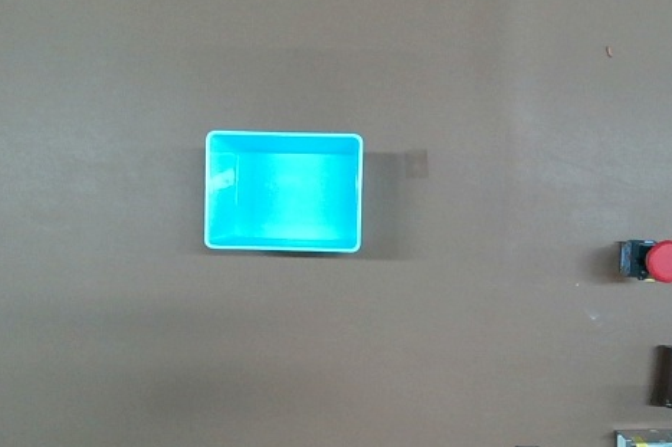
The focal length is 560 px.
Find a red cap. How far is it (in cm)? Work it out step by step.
Position in the image: (668, 259)
Edges: (668, 240), (668, 282)
Size in the image = 282 − 240 = 42 px
Real size ≈ 3.8 cm
Depth = focal length × real size ÷ size in the image = 560 × 3.8 ÷ 42 = 50.7 cm
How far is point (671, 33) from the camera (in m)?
0.57
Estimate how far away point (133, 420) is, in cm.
58.5
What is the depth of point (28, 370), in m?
0.58
